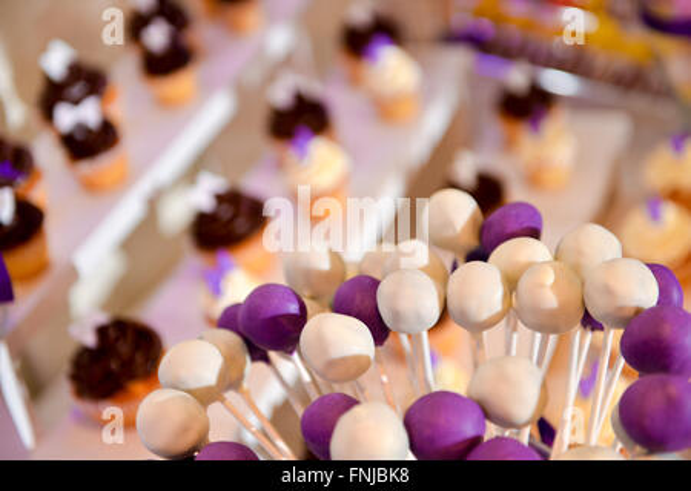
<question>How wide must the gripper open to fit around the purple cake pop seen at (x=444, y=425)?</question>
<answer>about 1.5 in</answer>
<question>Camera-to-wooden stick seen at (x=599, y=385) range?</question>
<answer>about 26.1 in</answer>
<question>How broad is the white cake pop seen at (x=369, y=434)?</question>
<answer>about 1.4 in</answer>
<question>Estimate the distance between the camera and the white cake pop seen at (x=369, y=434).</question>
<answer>about 22.6 in</answer>
